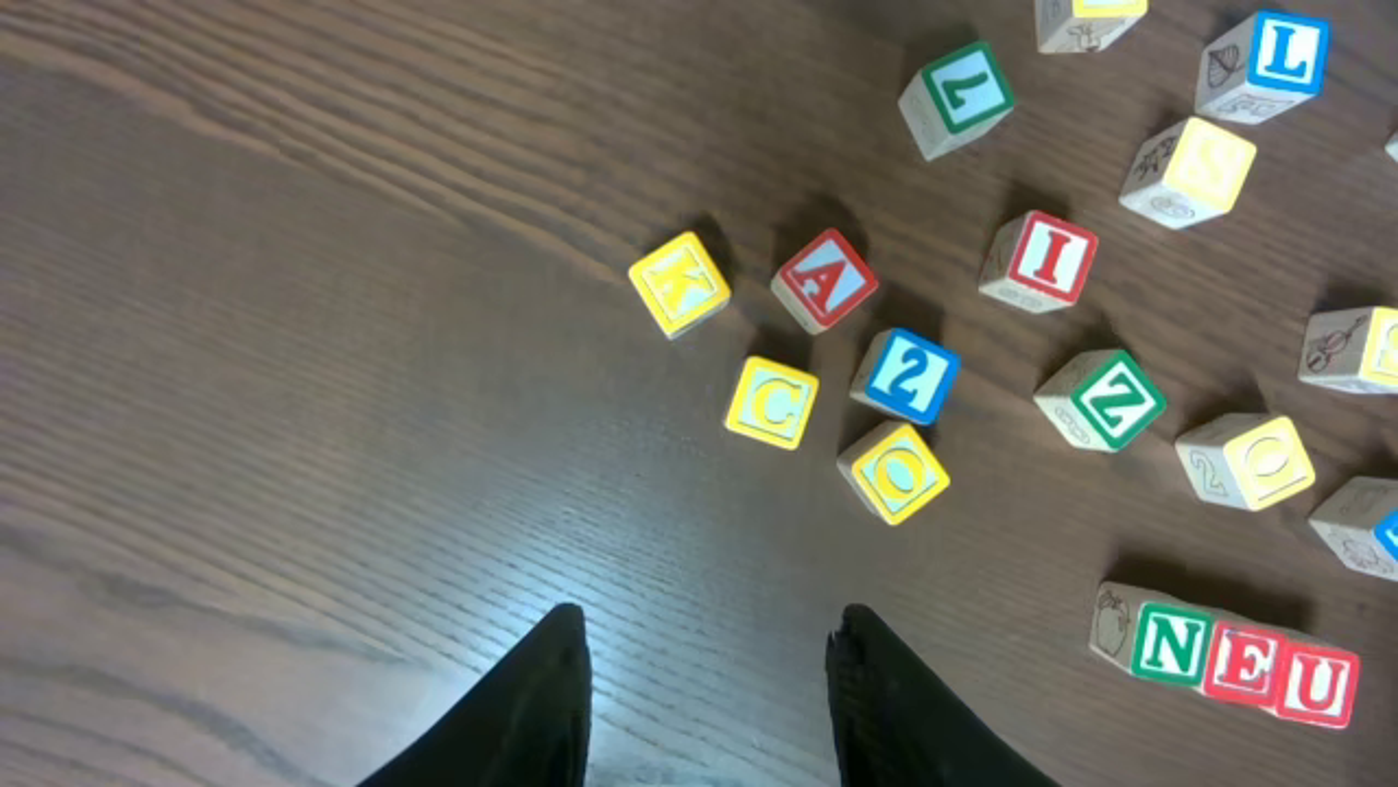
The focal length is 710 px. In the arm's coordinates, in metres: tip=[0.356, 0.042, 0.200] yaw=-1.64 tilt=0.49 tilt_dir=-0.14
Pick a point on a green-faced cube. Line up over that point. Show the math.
Green-faced cube: pixel (957, 99)
Going straight down, the gripper lands at: (682, 488)
Offset right in the image ≈ 0.107 m
Offset up in the image ≈ 0.155 m
Image right, in the arm's axes = (cos(yaw), sin(yaw)) = (cos(-1.64), sin(-1.64)) = (-0.069, -0.998)
Image up, in the arm's axes = (-sin(yaw), cos(yaw)) = (0.998, -0.069)
Move = offset right × image right + offset up × image up = 0.107 × (-0.069, -0.998) + 0.155 × (0.998, -0.069) = (0.147, -0.117) m
Target = tip + move = (0.356, 0.042) + (0.147, -0.117) = (0.503, -0.075) m
Length of the move = √(0.147² + (-0.117)²) = 0.188 m
Lined up to begin with (within 0.02 m)? 0.188 ≥ 0.02, so no
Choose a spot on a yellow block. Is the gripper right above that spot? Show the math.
Yellow block: pixel (678, 280)
Going straight down, the gripper lands at: (682, 488)
Offset right in the image ≈ -0.003 m
Offset up in the image ≈ 0.083 m
Image right, in the arm's axes = (cos(yaw), sin(yaw)) = (cos(-1.64), sin(-1.64)) = (-0.069, -0.998)
Image up, in the arm's axes = (-sin(yaw), cos(yaw)) = (0.998, -0.069)
Move = offset right × image right + offset up × image up = -0.003 × (-0.069, -0.998) + 0.083 × (0.998, -0.069) = (0.083, -0.003) m
Target = tip + move = (0.356, 0.042) + (0.083, -0.003) = (0.439, 0.039) m
Length of the move = √(0.083² + (-0.003)²) = 0.083 m
Lined up (within 0.02 m)? 0.083 ≥ 0.02, so no
